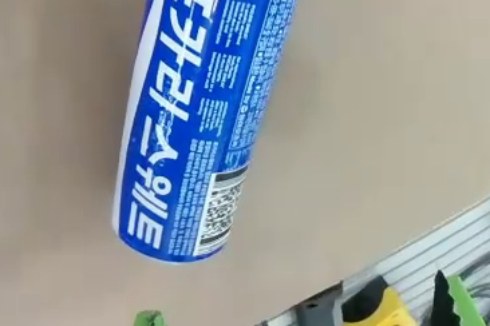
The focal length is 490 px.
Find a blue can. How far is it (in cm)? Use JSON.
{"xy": [210, 86], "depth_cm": 15.9}
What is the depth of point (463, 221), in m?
0.608
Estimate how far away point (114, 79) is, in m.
0.196
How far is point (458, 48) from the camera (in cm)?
26.1
